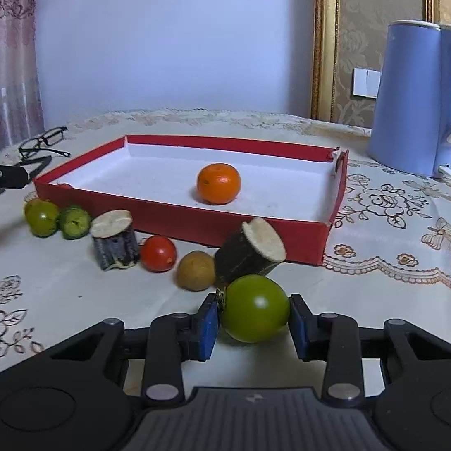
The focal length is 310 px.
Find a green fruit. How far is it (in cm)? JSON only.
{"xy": [256, 310], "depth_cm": 12.3}
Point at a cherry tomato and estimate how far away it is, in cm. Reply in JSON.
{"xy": [157, 251], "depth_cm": 20.6}
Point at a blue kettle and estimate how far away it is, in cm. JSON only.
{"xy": [421, 118], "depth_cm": 37.0}
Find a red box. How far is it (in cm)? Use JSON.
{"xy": [292, 185], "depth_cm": 34.3}
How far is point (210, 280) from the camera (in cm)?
19.2
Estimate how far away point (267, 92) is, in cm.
100.7
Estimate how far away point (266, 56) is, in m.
0.943
